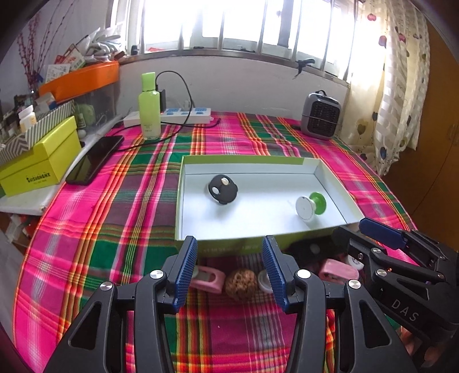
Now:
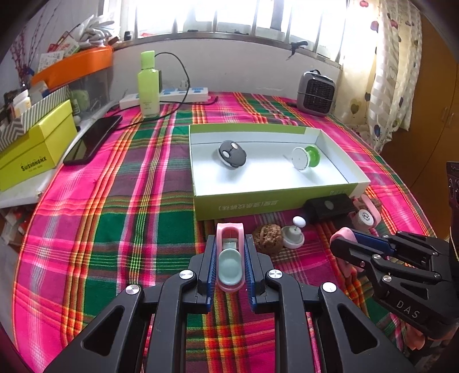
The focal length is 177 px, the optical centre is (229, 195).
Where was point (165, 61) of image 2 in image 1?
[170, 79]
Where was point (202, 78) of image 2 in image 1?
[207, 97]
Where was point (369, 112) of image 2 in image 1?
[375, 133]
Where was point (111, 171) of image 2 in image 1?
[108, 197]
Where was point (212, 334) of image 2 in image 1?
[184, 360]
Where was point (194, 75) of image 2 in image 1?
[199, 94]
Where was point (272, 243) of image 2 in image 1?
[243, 290]
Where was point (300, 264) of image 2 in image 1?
[275, 307]
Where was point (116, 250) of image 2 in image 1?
[107, 277]
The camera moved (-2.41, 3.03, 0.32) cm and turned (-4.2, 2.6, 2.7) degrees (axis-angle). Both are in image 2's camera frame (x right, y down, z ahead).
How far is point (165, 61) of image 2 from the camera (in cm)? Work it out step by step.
Same point in image 1: (170, 79)
Lens distortion: too large to triangulate
Depth by eye: about 45.3 cm
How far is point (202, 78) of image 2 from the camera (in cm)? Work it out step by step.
Same point in image 1: (207, 97)
Lens distortion: too large to triangulate
Depth by eye: about 53.0 cm
